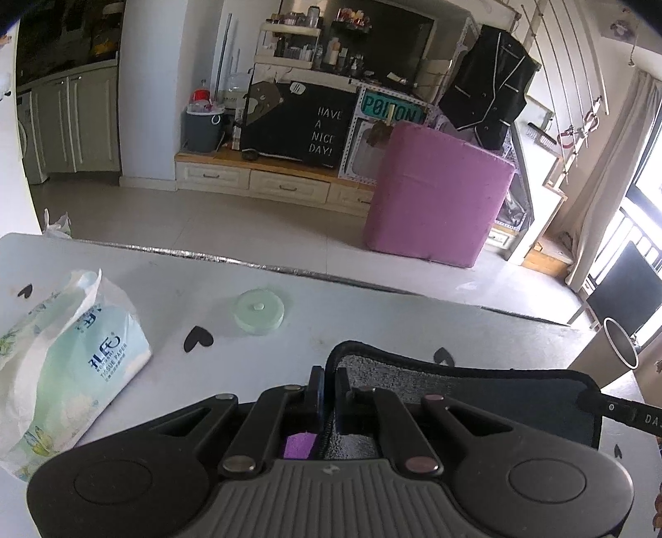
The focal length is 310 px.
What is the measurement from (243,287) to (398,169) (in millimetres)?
1357

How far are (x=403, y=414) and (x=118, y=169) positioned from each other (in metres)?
2.339

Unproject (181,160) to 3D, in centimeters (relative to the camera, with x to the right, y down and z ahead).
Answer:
(-92.8, -87.9, 162.3)

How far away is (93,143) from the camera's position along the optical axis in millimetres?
1449

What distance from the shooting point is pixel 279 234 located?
1663 mm

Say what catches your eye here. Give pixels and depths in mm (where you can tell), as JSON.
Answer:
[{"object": "white table", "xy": [372, 315], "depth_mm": 348}, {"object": "tissue paper pack", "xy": [66, 364]}, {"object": "pink box", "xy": [439, 195], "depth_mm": 1523}, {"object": "pale green round lid", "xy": [259, 311], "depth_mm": 300}, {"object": "dark blue-grey towel", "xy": [476, 385]}]

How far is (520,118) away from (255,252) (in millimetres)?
1732

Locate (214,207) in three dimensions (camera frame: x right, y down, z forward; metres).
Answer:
(-0.688, -0.559, 1.705)

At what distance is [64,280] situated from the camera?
0.191m

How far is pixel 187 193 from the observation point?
175.0cm

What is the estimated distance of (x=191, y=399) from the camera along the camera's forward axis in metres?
0.233

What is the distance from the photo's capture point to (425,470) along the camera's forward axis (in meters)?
0.056

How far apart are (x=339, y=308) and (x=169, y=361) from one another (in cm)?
18.8

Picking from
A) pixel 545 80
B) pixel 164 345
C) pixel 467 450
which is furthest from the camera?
pixel 545 80

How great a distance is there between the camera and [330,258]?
1.617m

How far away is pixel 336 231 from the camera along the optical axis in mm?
1794

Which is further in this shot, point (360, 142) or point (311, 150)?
point (311, 150)

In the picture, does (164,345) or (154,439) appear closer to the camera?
(154,439)
